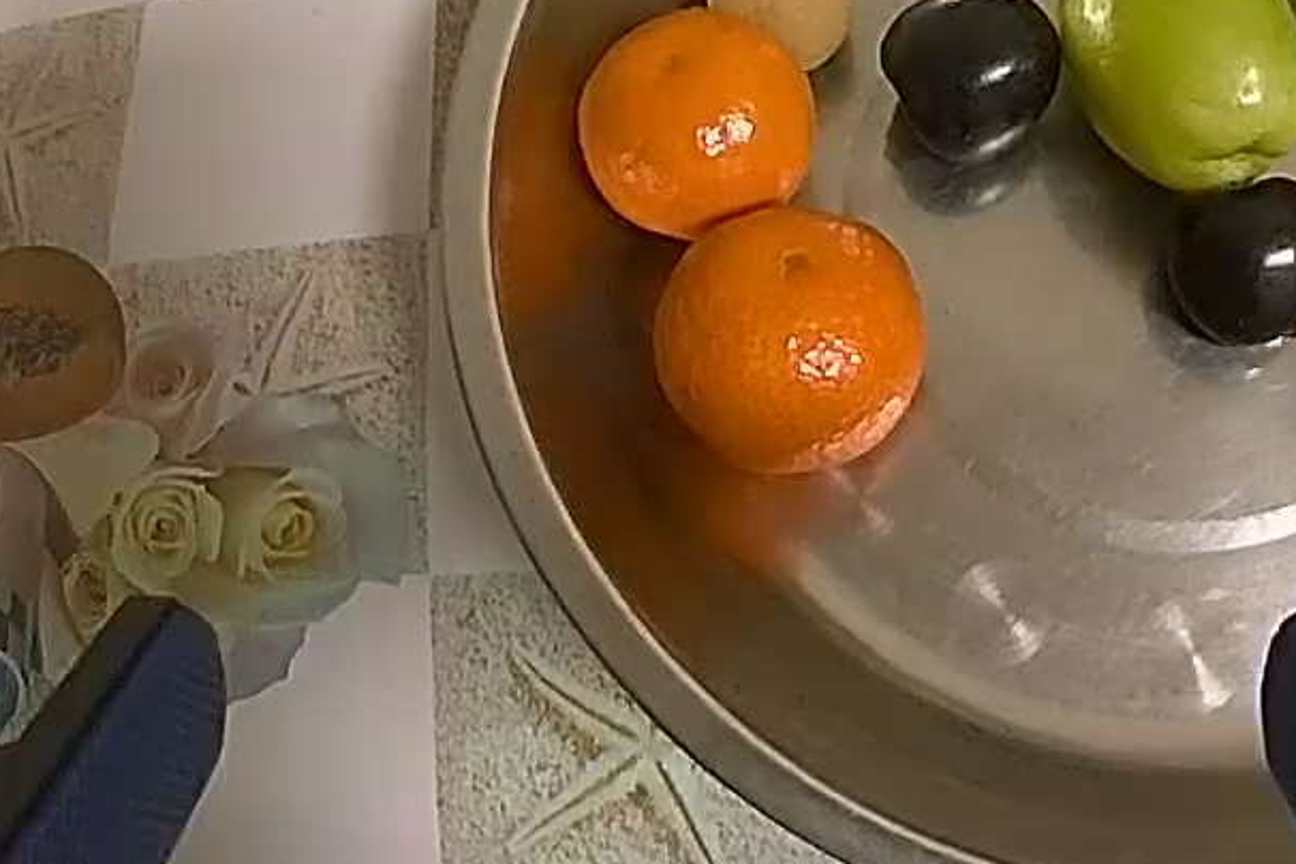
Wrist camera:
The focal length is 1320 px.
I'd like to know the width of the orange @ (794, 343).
approximately 3.9 centimetres
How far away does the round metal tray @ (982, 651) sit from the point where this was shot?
approximately 19.5 centimetres
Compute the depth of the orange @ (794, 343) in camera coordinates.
approximately 18.3 centimetres
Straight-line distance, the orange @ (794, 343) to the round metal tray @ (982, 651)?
approximately 5.9 centimetres
